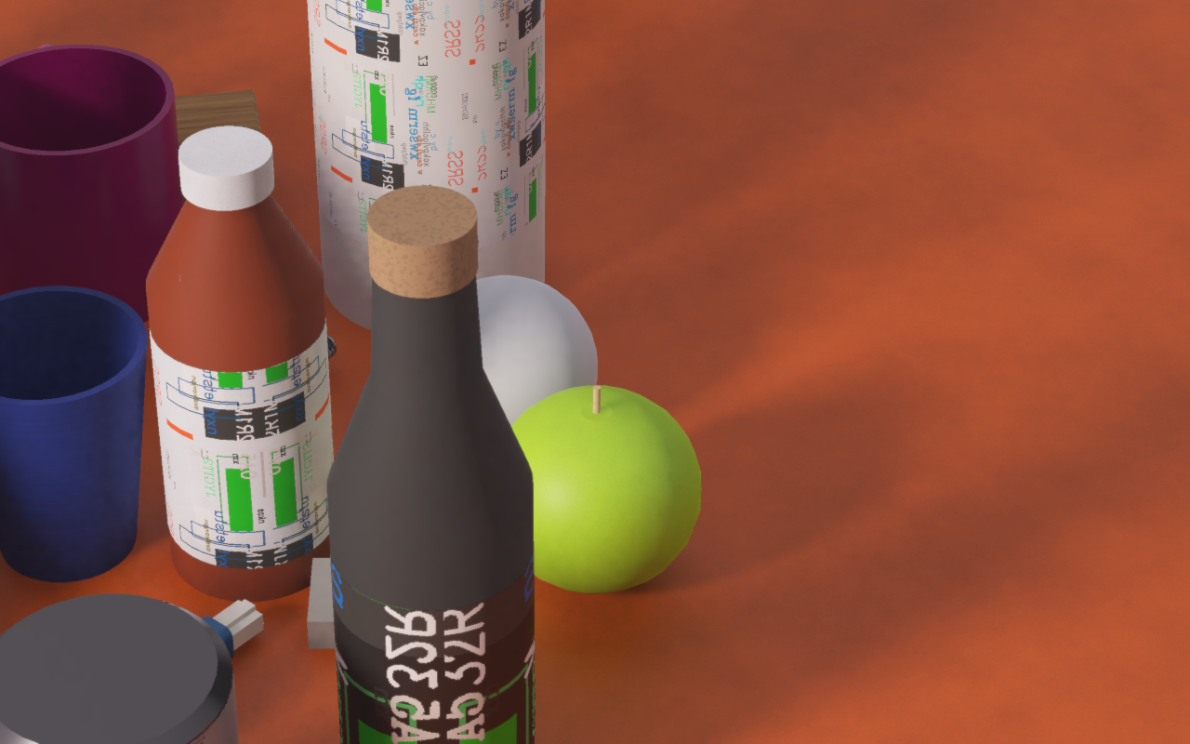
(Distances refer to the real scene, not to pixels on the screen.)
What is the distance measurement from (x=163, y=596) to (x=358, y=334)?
16.5 centimetres

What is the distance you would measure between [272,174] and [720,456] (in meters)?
0.225

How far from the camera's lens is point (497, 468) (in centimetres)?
87.7

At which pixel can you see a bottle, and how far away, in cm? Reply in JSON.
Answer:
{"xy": [240, 378], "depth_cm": 100.7}

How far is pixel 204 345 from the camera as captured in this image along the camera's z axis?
1000 mm

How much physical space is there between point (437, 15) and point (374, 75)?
3.6 centimetres

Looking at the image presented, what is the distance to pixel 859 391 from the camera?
1.164m

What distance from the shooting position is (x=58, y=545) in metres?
1.059

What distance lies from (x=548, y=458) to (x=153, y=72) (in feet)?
0.866

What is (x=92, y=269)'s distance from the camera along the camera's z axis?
1171 millimetres

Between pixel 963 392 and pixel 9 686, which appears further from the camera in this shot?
pixel 963 392

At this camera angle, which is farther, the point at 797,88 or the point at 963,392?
the point at 797,88

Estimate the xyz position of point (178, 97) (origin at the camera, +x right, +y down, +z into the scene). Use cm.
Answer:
(-16.9, -11.2, 125.6)

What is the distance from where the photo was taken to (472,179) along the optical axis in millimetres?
1149

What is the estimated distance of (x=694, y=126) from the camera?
4.312 ft

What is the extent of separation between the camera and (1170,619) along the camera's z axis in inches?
41.76

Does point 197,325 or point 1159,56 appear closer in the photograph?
point 197,325

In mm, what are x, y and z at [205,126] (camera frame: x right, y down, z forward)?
(-156, -99, 1239)
